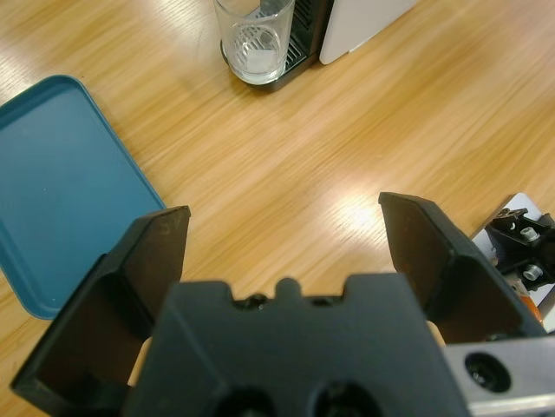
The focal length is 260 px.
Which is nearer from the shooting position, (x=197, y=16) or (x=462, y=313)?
(x=462, y=313)

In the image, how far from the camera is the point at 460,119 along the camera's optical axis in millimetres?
327

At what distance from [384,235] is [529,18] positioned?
0.411 metres

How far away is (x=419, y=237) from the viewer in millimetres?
88

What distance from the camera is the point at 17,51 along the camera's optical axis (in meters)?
0.293

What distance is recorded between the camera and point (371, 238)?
29.9 cm

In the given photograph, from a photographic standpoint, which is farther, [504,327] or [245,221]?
[245,221]

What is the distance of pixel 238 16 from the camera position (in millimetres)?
202

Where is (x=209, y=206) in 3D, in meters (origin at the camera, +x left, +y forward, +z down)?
(0.083, 0.290, -0.021)

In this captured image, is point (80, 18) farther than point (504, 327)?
Yes

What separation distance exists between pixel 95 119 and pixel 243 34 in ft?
0.646

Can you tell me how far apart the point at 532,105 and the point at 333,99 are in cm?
27.8

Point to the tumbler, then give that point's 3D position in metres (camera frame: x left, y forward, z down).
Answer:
[256, 39], at (0.024, 0.224, -0.162)

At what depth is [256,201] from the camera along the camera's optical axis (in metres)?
0.295

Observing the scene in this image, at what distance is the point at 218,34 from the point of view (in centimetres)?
31.5

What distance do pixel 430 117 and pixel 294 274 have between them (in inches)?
10.22

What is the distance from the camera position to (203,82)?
30.6 centimetres

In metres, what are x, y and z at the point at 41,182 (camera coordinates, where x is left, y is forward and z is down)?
(0.266, 0.278, -0.047)
